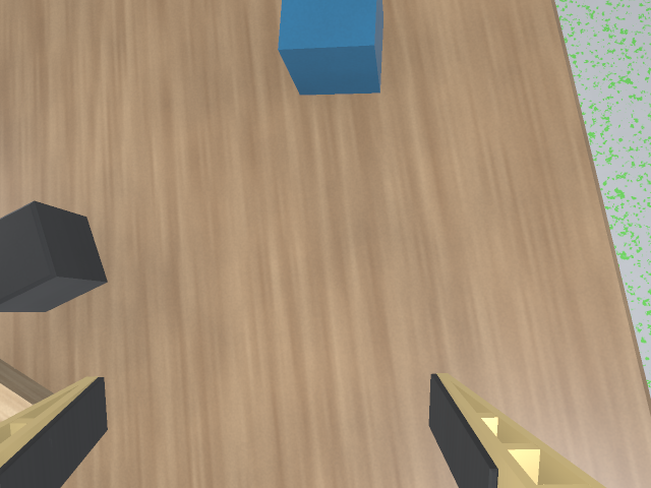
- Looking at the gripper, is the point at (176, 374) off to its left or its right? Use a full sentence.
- To bring the tool in line with the point at (176, 374), nudge it left.
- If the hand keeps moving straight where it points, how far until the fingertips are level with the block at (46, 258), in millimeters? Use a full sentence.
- Only counting the approach direction, the block at (46, 258) is forward of the fingertip plane by 34 millimeters.
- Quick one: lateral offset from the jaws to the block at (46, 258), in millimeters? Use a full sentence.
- The side-to-side move that centers the gripper on the block at (46, 258) is 70 millimeters to the left.
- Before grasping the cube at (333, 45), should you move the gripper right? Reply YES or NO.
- YES
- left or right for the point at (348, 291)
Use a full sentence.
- With the gripper as reference, the point at (348, 291) sits to the right.
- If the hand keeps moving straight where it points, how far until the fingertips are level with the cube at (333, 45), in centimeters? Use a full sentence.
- In the gripper's forward direction, the gap from the tips to the cube at (333, 45) measures 3.1 centimeters.
